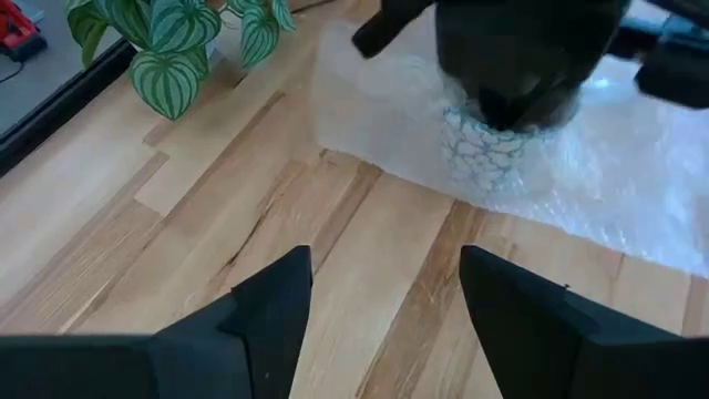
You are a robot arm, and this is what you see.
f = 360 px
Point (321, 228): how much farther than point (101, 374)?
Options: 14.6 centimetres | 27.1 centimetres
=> 27.1 centimetres
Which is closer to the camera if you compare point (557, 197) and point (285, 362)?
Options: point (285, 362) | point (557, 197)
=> point (285, 362)
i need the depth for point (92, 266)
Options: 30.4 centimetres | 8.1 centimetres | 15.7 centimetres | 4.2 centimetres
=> 30.4 centimetres
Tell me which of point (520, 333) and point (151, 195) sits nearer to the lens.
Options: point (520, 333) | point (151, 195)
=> point (520, 333)
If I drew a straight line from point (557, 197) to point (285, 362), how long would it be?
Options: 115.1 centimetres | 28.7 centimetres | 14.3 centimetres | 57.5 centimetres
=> 28.7 centimetres
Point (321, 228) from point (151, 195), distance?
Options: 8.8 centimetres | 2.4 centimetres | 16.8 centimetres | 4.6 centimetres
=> 16.8 centimetres
